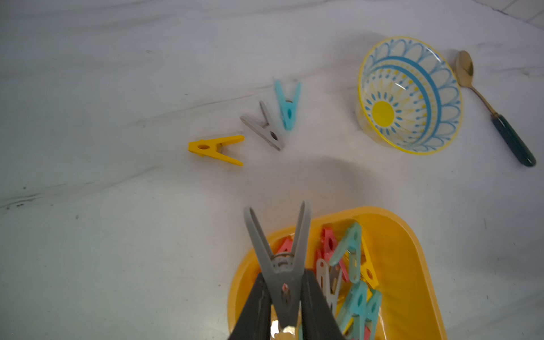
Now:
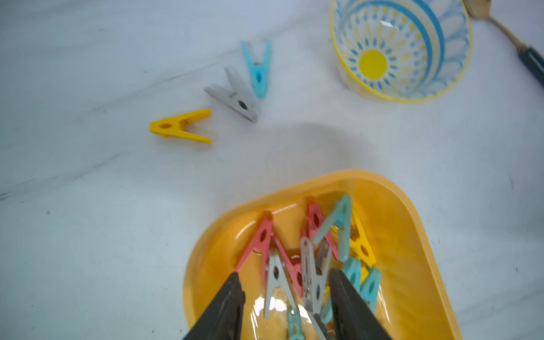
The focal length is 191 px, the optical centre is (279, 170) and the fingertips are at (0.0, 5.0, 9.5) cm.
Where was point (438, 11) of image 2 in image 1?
[437, 82]
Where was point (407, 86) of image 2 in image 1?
[410, 136]
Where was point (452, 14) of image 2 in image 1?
[448, 87]
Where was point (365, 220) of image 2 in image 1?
[371, 246]
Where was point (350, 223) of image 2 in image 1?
[360, 249]
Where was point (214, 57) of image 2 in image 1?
[249, 89]
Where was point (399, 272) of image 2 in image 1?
[398, 294]
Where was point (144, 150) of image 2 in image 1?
[180, 166]
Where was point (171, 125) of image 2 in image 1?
[208, 146]
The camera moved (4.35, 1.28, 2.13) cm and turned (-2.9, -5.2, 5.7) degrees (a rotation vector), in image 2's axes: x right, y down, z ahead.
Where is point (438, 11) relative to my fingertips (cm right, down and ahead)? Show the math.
In image 1: (437, 82)
Lens distortion: small, but non-square pixels can throw off triangulation
Depth by eye ≈ 17.1 cm
Right of the camera ≈ 14.2 cm
Down from the camera ≈ -13.4 cm
Offset = (right, down, depth) - fingertips = (14.2, -13.4, 17.1) - (0.0, 5.0, 9.5) = (14.2, -18.4, 7.6) cm
Between the fingers? no
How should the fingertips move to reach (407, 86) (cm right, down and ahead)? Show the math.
In image 1: (410, 136)
Lens distortion: small
Without the rotation = (410, 136) rotated by (2.9, 5.2, -5.7) degrees = (434, 108)
Disparity in x = 434 - 407 = 27 px
Pixels from centre = 434 - 279 = 155 px
Depth = (focal length × move right - pixels from centre × move ahead) / disparity = (191 × 4.35 - 155 × 2.13) / 27 = (830.85 - 330.15) / 27 = 500.7 / 27 = 18.5 cm
Right of the camera ≈ 12.3 cm
Down from the camera ≈ -7.7 cm
Offset = (right, down, depth) - fingertips = (12.3, -7.7, 18.5) - (0.0, 5.0, 9.5) = (12.3, -12.7, 9.0) cm
Between the fingers? no
